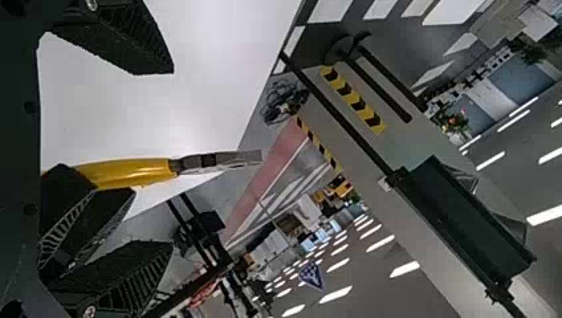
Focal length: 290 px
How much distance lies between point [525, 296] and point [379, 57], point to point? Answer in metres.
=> approx. 2.71m
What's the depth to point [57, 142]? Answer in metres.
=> approx. 0.41m
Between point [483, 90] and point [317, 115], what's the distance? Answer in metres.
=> approx. 12.00m
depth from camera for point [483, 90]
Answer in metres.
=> approx. 11.63m
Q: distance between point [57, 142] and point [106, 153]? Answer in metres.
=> approx. 0.10m
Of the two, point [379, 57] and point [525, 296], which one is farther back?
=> point [379, 57]
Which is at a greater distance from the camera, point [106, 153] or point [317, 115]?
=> point [317, 115]
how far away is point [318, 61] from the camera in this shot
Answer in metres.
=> approx. 2.53m
